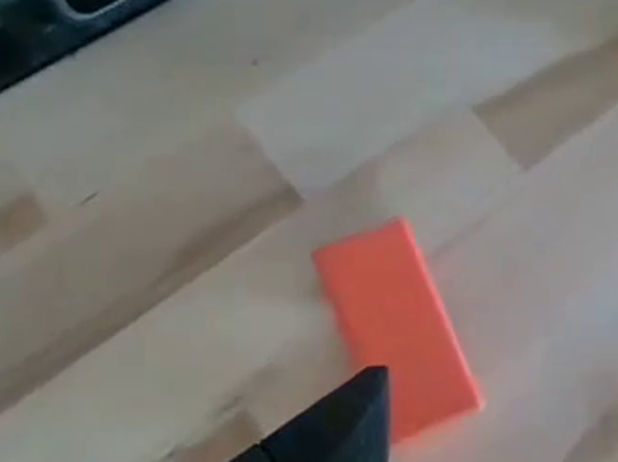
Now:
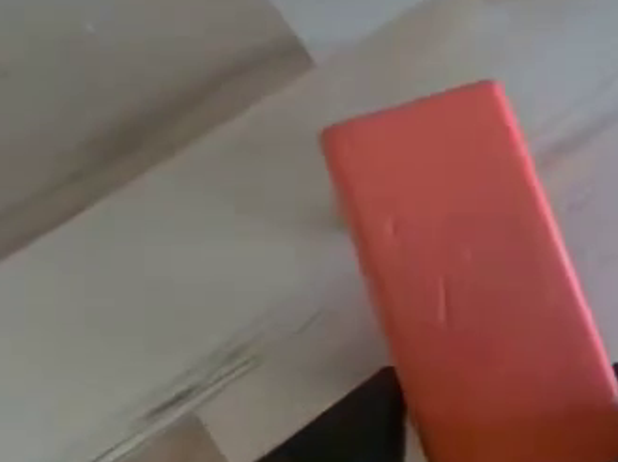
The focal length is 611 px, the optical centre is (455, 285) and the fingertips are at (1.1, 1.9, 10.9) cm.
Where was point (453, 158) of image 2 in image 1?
[383, 262]
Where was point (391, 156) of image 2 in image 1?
[352, 262]
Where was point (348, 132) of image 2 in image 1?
[326, 252]
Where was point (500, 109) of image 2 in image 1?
[407, 237]
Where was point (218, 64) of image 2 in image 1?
[246, 205]
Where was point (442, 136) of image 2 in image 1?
[377, 250]
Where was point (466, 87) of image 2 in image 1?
[387, 223]
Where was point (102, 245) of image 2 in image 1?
[183, 315]
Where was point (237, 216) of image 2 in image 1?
[262, 294]
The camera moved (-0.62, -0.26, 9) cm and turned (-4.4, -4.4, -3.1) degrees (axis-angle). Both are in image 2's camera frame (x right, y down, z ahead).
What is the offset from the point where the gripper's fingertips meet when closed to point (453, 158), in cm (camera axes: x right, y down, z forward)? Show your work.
In image 1: (383, 262)
Lens distortion: small
Corrected for the turn = (383, 262) rotated by (4.4, 4.4, 3.1) degrees = (433, 212)
Disparity in y = 212 - 158 = 54 px
Pixels from centre = 212 - 285 = -73 px
Depth = (focal length * move down - pixels from centre * move ahead) / disparity = (611 * (-0.26) - (-73) * 9) / 54 = (-158.86 - (-657)) / 54 = 498.14 / 54 = 9.2 cm
Right of the camera = (x - centre x) * depth / focal length = (453 - 455) * 9.2 / 611 = 0.0 cm
Down from the camera = (y - centre y) * depth / focal length = (158 - 285) * 9.2 / 611 = -1.9 cm
Offset = (right, down, depth) - fingertips = (0.0, -1.9, 9.2) - (1.1, 1.9, 10.9) = (-1.1, -3.8, -1.7) cm
Between the fingers? no
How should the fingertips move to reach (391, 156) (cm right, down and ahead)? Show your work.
In image 1: (352, 262)
Lens distortion: small
Corrected for the turn = (352, 262) rotated by (4.4, 4.4, 3.1) degrees = (402, 211)
Disparity in y = 211 - 156 = 55 px
Pixels from centre = 211 - 285 = -74 px
Depth = (focal length * move down - pixels from centre * move ahead) / disparity = (611 * (-0.26) - (-74) * 9) / 55 = (-158.86 - (-666)) / 55 = 507.14 / 55 = 9.2 cm
Right of the camera = (x - centre x) * depth / focal length = (391 - 455) * 9.2 / 611 = -1.0 cm
Down from the camera = (y - centre y) * depth / focal length = (156 - 285) * 9.2 / 611 = -1.9 cm
Offset = (right, down, depth) - fingertips = (-1.0, -1.9, 9.2) - (1.1, 1.9, 10.9) = (-2.1, -3.8, -1.7) cm
Between the fingers? no
